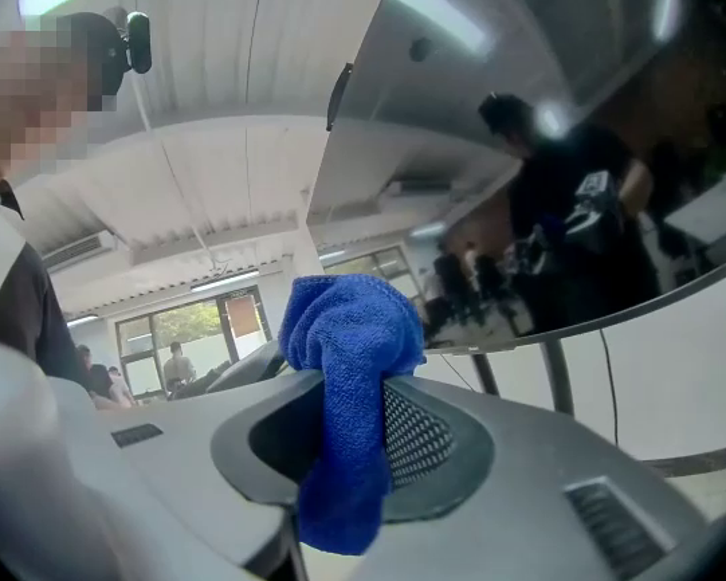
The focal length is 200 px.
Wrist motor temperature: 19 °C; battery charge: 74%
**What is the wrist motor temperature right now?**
19 °C

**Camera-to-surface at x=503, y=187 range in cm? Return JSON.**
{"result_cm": 21}

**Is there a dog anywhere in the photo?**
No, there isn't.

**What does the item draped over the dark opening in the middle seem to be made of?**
Soft, fuzzy fabric, like microfibre or terry.

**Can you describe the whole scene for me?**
A blue cloth hangs over a dark, mesh-lined opening in a pale grey and white piece of equipment, with a large glossy black screen behind it to the right. A person stands close by on the left, and more people are in the background near the windows. The room has a white ceiling with strip lights.

